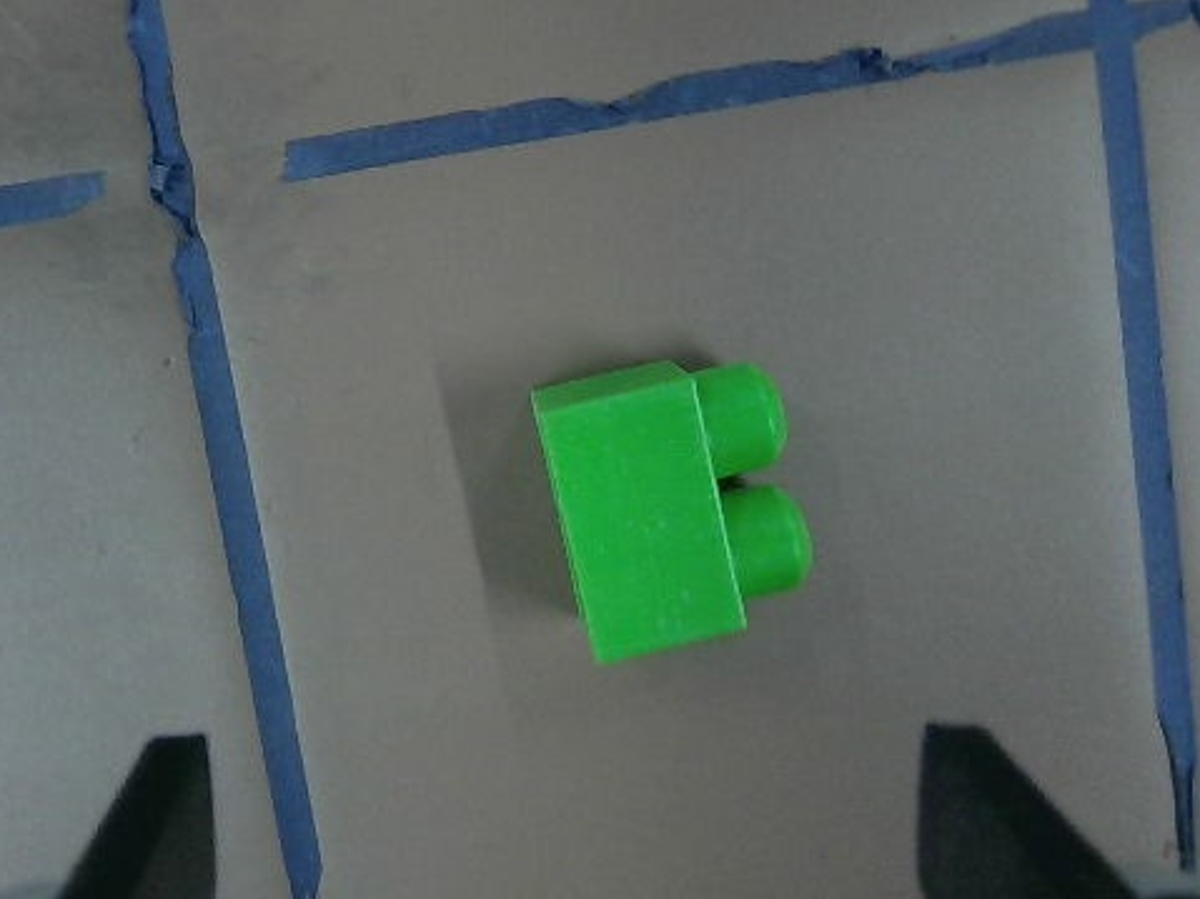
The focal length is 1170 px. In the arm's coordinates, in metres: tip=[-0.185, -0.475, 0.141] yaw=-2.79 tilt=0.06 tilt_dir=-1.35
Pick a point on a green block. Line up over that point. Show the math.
Green block: at (672, 549)
Where the gripper would land: (516, 529)
Offset right in the picture ≈ 0.035 m
Offset up in the picture ≈ 0.001 m
Picture right, in the arm's axes = (cos(yaw), sin(yaw)) = (cos(-2.79), sin(-2.79)) = (-0.939, -0.344)
Picture up, in the arm's axes = (-sin(yaw), cos(yaw)) = (0.344, -0.939)
Move = offset right · picture right + offset up · picture up = 0.035 · (-0.939, -0.344) + 0.001 · (0.344, -0.939) = (-0.033, -0.013) m
Target = tip + move = (-0.185, -0.475) + (-0.033, -0.013) = (-0.218, -0.488) m
Length of the move = √((-0.033)² + (-0.013)²) = 0.035 m
Lined up already (within 0.02 m)? 0.035 ≥ 0.02, so no
